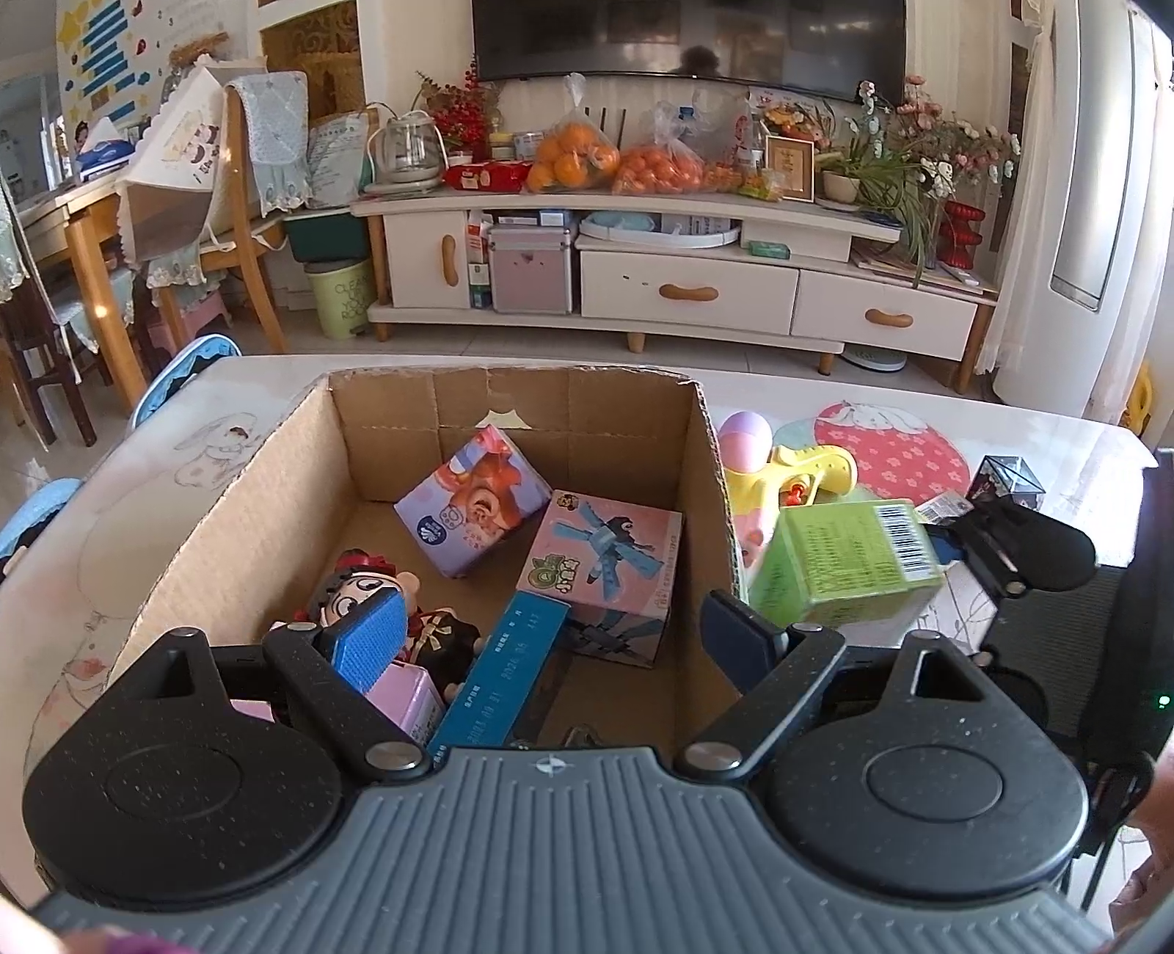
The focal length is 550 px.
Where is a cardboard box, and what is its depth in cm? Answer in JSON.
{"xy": [605, 558], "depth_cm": 27.8}
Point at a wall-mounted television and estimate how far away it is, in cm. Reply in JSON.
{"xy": [613, 31], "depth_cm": 121.5}
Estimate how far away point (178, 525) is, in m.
0.351
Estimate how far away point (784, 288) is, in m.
1.432
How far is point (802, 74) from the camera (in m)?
1.204
